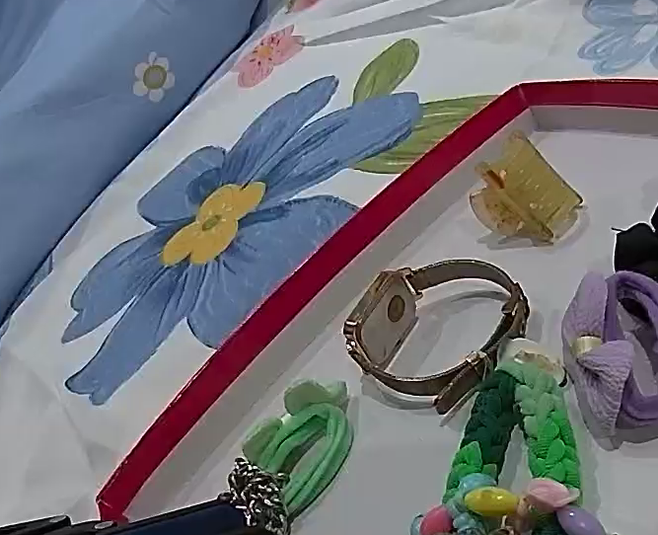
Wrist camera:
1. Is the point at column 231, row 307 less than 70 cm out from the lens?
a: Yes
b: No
a: Yes
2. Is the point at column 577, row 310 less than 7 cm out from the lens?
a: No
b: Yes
a: No
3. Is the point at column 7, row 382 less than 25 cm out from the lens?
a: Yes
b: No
b: No
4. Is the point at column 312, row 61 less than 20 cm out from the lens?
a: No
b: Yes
a: No
